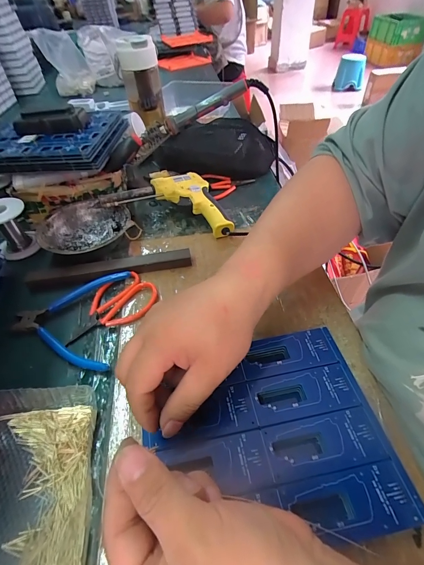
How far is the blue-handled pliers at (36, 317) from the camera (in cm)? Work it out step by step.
Edges: (12, 329), (130, 273)
Physical size across the line of sight ≈ 15.4 cm
Size in the image = √((130 - 12)² + (329 - 273)²) = 131 px
Focal length ≈ 300 px
Distance from the camera = focal length · physical size / size in the image = 300 · 15.4 / 131 = 35.3 cm
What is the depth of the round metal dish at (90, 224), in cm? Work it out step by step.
Edges: (36, 239), (130, 216)
Physical size across the line of sight ≈ 14.4 cm
Size in the image = √((130 - 36)² + (239 - 216)²) = 97 px
Distance from the camera = focal length · physical size / size in the image = 300 · 14.4 / 97 = 44.5 cm
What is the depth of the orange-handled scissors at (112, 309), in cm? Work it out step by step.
Edges: (66, 343), (158, 299)
Physical size across the line of sight ≈ 12.3 cm
Size in the image = √((158 - 66)² + (343 - 299)²) = 102 px
Distance from the camera = focal length · physical size / size in the image = 300 · 12.3 / 102 = 36.2 cm
